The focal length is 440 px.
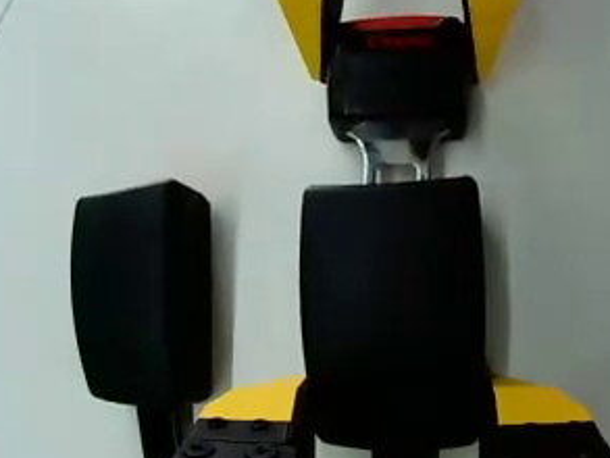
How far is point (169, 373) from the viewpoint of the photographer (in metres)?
0.128

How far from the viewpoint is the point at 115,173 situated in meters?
0.183

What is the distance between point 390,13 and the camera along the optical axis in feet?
0.551

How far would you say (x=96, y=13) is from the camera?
233mm

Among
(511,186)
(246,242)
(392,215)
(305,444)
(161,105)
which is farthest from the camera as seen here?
(161,105)

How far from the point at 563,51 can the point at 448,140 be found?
64 millimetres

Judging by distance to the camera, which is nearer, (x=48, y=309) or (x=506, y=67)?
(x=506, y=67)

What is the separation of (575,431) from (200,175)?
0.490ft

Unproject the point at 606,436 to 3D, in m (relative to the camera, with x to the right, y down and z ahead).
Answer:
(0.087, 0.069, 0.102)

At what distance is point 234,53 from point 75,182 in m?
0.097

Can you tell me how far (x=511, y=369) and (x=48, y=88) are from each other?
0.269m

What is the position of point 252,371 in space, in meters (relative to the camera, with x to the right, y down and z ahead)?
(-0.018, 0.047, 0.141)

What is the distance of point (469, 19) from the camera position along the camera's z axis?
0.129 m

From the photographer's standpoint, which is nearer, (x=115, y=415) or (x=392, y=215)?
(x=392, y=215)

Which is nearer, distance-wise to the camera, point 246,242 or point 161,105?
point 246,242

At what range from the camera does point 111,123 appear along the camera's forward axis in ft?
0.637

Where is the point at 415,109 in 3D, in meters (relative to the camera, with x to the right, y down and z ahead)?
(0.035, -0.038, 0.133)

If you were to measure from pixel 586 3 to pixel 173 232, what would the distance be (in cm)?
18.8

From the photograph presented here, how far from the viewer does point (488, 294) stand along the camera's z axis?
0.414ft

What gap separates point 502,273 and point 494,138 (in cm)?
4.8

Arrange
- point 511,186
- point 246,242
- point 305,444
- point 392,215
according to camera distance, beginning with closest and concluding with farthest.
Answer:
1. point 305,444
2. point 392,215
3. point 511,186
4. point 246,242

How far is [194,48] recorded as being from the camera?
19.3cm

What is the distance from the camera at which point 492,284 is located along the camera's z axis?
127mm
